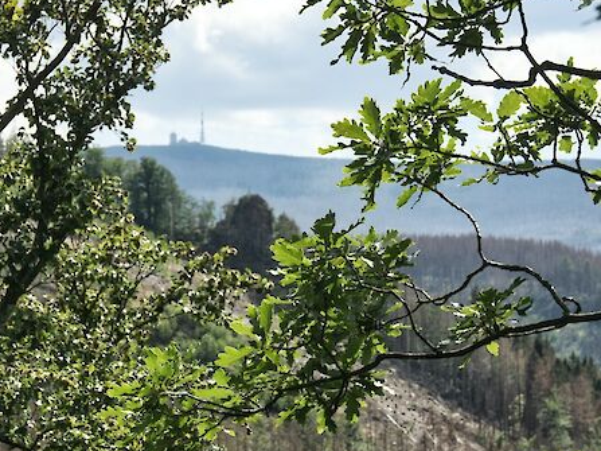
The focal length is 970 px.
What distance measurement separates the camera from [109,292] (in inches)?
756

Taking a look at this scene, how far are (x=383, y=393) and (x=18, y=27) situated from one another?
491 inches

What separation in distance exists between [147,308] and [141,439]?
1327 centimetres

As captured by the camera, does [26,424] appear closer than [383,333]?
No

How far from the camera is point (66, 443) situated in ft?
49.6

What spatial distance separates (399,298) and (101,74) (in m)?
12.3

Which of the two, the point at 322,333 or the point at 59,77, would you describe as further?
the point at 59,77

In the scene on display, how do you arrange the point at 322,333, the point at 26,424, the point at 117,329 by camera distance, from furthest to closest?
the point at 117,329
the point at 26,424
the point at 322,333

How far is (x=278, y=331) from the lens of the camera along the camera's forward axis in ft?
17.2

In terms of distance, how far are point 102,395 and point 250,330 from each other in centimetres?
1120

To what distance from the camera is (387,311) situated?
5.21 m

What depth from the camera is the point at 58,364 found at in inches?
654

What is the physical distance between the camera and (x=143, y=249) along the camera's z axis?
18.8m

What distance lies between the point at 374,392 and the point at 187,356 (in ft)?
3.92

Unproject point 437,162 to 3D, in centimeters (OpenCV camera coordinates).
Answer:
(81, -37, 580)

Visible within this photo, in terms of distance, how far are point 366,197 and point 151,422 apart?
71.5 inches

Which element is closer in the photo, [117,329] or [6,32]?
[6,32]

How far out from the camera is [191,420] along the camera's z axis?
5.48 metres

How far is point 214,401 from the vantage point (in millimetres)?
5426

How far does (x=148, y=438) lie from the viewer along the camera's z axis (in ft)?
18.2

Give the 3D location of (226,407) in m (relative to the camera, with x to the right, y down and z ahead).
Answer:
(-0.41, 1.02, 5.39)

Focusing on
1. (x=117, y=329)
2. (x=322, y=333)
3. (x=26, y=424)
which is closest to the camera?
(x=322, y=333)

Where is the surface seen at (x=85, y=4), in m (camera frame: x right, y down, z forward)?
(-3.87, -3.97, 17.15)
